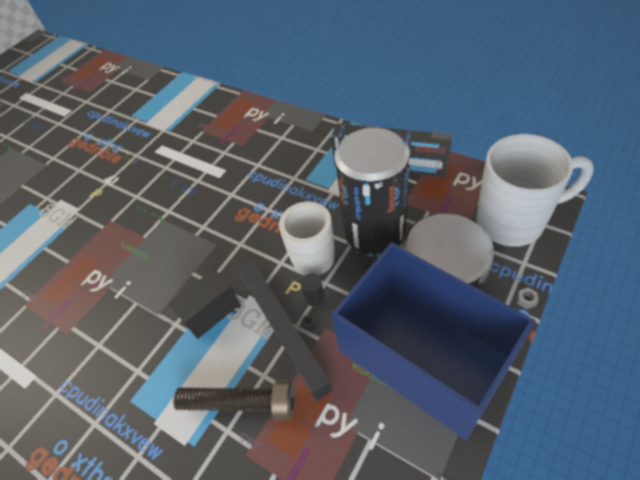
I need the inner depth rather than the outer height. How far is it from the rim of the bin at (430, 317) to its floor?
~7.1 centimetres.
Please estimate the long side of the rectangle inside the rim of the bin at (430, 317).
~12.3 centimetres.
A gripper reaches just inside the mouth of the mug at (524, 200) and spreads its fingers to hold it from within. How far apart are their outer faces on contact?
~6.9 centimetres.
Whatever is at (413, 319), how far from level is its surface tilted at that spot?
~0 degrees.
